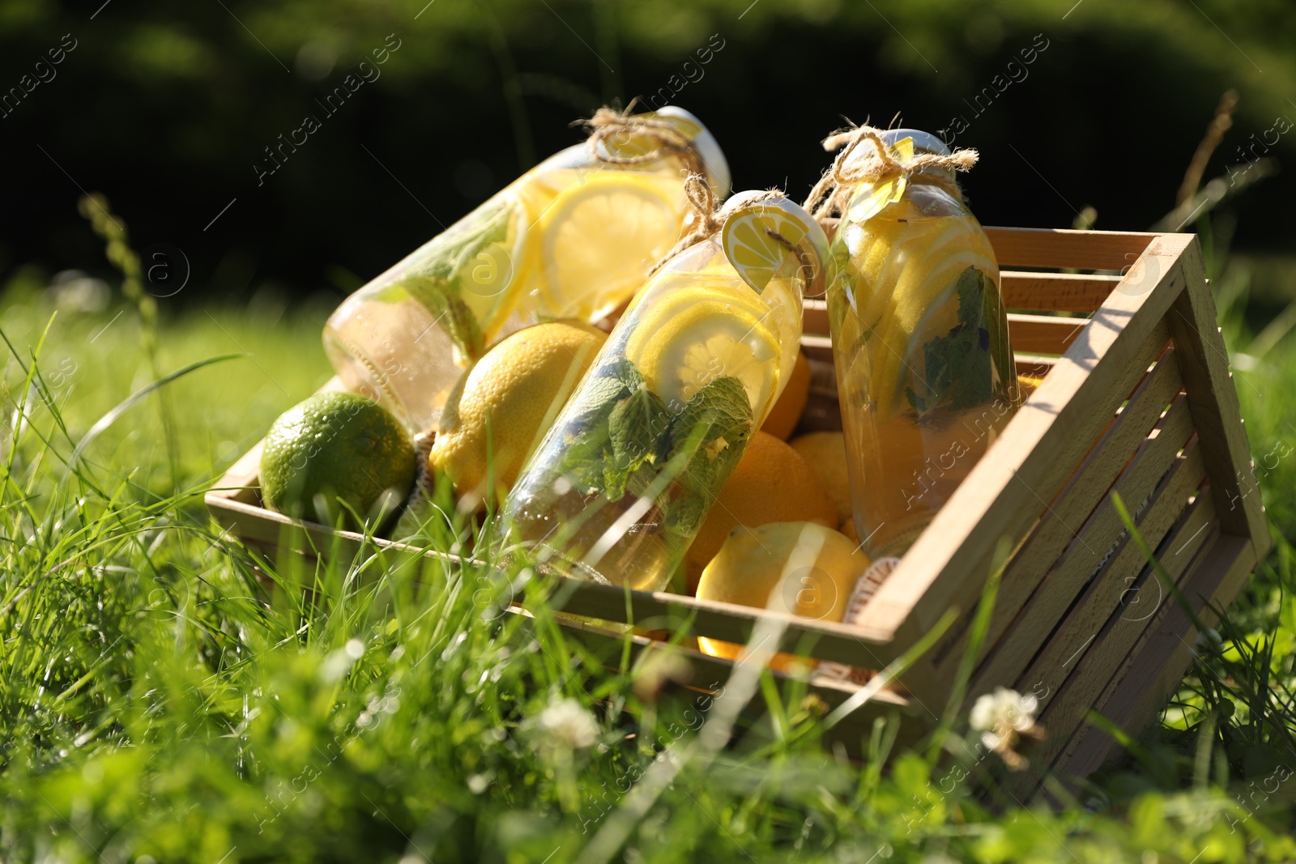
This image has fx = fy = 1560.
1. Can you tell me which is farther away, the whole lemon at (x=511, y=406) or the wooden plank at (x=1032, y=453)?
The whole lemon is more distant.
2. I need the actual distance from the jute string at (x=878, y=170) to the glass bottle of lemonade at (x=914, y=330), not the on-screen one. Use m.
It's about 0.06 m.
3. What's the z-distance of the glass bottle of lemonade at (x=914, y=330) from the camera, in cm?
It's about 58 cm away.
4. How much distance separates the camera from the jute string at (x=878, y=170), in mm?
584 mm, roughly.
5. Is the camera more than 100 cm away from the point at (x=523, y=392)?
no
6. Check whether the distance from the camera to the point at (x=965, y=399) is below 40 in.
yes
